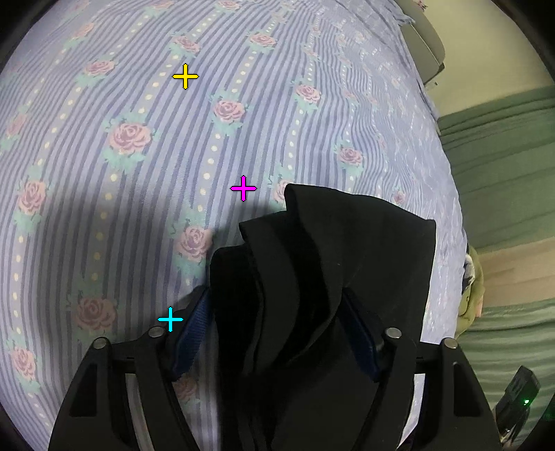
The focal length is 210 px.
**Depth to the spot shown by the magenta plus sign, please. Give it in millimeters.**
around 109 mm

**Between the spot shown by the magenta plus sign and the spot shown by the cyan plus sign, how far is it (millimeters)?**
around 73 mm

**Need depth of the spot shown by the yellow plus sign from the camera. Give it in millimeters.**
around 92 mm

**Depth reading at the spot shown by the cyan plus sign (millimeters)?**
around 75 mm

